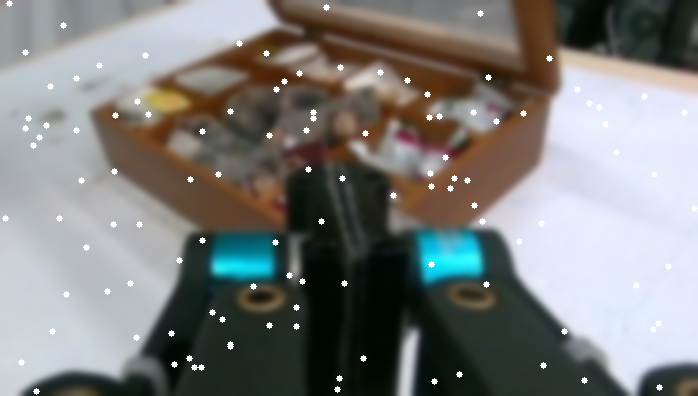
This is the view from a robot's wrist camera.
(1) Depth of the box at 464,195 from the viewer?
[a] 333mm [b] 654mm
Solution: a
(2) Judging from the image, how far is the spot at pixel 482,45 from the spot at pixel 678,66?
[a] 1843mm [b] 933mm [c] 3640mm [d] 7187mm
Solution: a
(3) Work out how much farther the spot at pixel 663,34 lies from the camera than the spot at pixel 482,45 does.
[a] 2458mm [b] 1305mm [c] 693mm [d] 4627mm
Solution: b
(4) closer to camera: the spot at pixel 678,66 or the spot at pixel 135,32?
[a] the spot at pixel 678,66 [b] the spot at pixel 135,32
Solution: b
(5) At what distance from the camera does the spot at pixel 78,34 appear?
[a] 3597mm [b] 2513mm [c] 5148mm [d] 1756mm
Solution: d
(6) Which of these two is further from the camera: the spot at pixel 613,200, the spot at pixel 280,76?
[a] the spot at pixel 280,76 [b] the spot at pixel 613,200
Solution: a
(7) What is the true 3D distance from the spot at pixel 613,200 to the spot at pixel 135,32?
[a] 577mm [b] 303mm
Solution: a
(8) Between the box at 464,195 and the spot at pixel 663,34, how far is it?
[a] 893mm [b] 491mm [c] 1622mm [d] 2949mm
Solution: c
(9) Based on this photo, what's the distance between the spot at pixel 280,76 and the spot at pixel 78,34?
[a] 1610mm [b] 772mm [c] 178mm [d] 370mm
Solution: a
